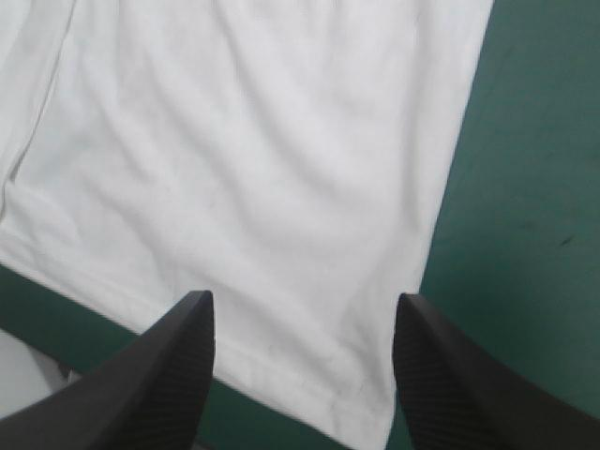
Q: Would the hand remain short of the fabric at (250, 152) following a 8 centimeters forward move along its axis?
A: yes
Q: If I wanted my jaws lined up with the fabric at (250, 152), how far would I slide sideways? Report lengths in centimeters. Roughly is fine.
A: left: 3
